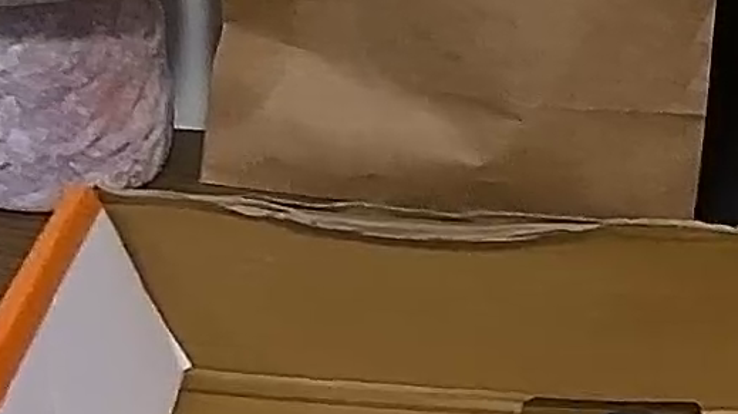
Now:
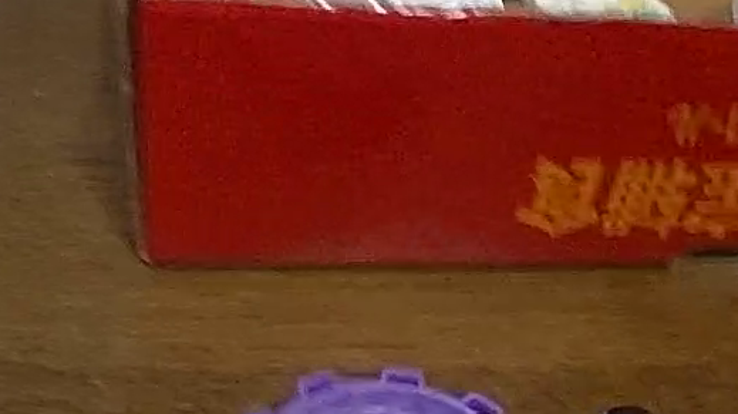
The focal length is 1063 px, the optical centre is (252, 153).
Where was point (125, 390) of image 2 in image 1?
out of view
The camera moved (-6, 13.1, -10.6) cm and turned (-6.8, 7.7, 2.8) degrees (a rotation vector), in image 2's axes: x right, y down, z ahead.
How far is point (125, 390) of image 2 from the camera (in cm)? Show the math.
Same point in image 1: out of view, so can't triangulate
Depth by eye ≈ 21.5 cm
